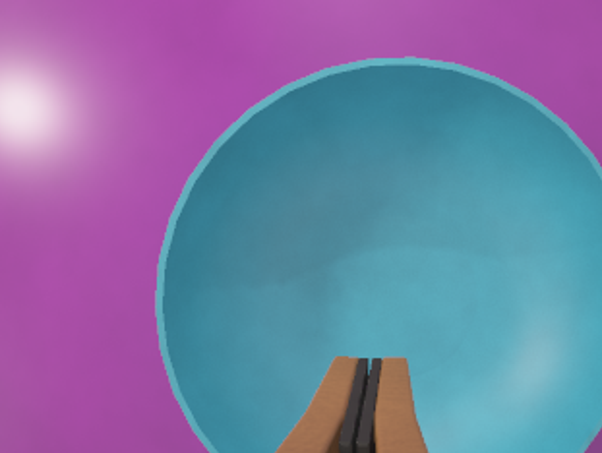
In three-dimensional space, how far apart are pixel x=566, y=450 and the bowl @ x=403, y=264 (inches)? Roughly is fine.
They're about 4 inches apart.

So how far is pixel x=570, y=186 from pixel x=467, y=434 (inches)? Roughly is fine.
5 inches

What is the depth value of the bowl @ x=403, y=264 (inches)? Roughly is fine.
The camera is 9 inches from the bowl @ x=403, y=264.

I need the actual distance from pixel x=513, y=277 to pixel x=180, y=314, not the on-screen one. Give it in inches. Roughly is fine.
About 6 inches apart.

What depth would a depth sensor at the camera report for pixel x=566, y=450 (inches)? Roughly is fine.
Around 7 inches.

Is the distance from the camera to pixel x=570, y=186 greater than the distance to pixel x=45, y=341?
No.

